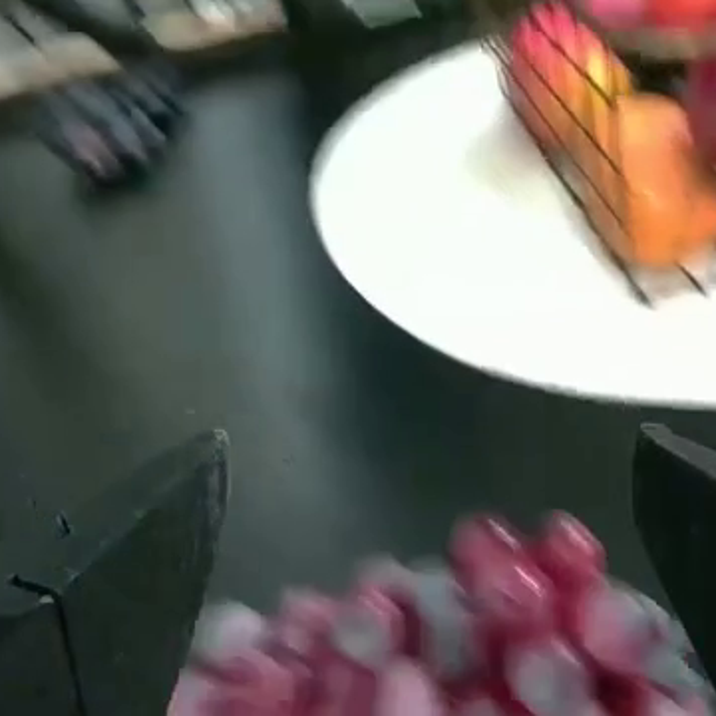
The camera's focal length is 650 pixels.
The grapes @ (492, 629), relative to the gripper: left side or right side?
Right

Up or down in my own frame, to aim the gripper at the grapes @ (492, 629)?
Down

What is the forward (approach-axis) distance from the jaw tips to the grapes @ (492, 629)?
0.022 m

